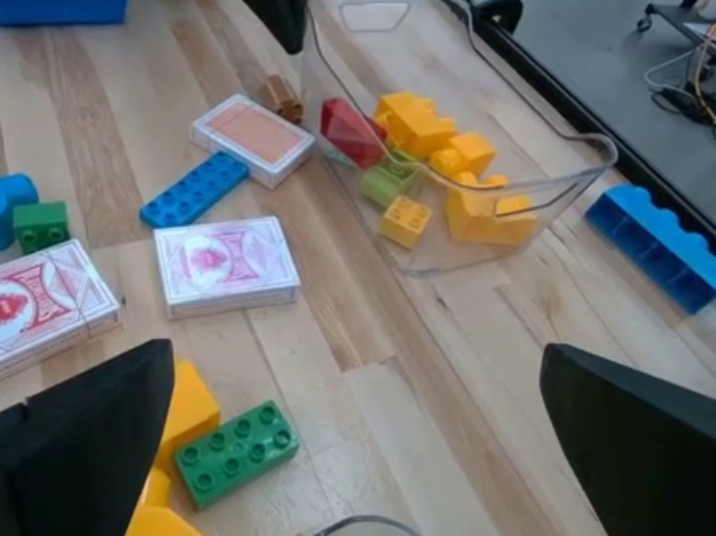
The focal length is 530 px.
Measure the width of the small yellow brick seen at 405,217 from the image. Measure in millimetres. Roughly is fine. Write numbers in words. Thirty-four millimetres.
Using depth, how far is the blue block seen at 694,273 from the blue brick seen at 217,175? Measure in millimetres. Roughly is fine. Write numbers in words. Four hundred nine millimetres.
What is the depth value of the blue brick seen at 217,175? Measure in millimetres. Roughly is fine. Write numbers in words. Four hundred twenty-eight millimetres.
